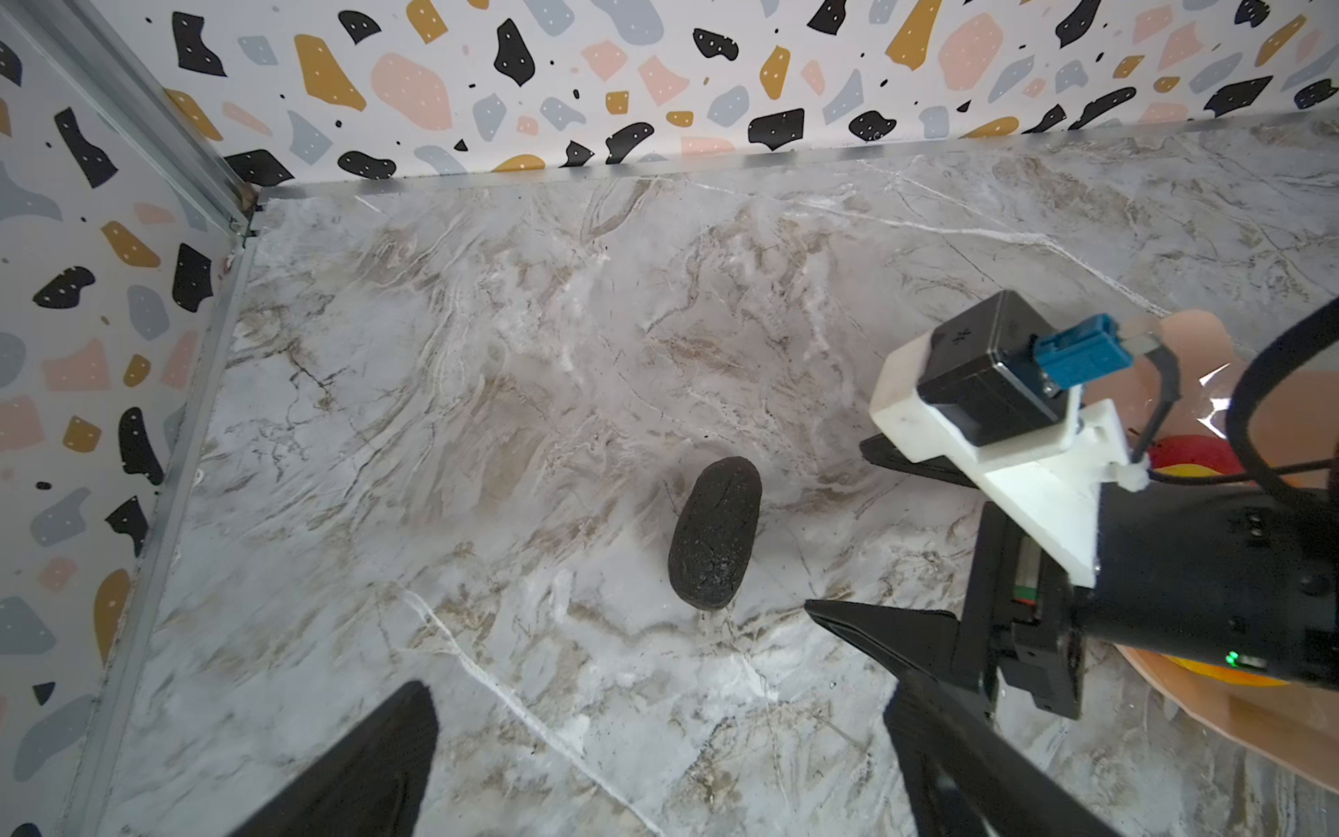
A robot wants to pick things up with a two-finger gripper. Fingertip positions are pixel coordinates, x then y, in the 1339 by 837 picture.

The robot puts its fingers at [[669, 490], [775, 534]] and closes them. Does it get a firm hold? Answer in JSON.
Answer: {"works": true}

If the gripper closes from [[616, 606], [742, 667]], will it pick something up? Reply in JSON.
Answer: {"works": false, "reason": "misses"}

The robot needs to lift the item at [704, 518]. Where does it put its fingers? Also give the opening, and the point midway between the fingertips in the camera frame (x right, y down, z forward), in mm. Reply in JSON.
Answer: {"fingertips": [[665, 510], [766, 554]], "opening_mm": 67, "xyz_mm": [33, 58, 297]}

